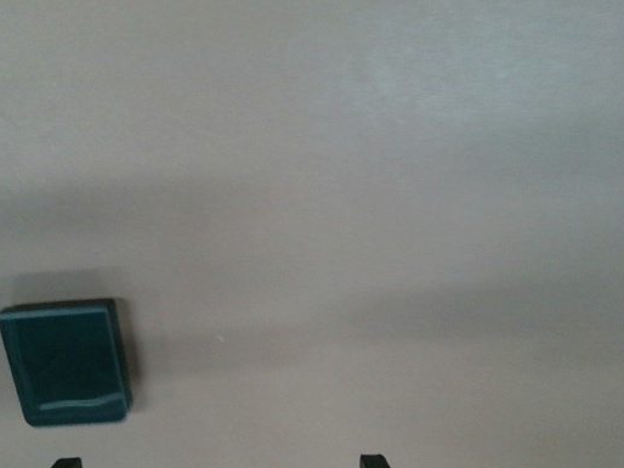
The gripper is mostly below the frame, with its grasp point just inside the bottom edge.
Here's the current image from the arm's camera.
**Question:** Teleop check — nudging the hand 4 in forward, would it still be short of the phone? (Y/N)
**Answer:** Y

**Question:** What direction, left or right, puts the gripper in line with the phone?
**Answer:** left

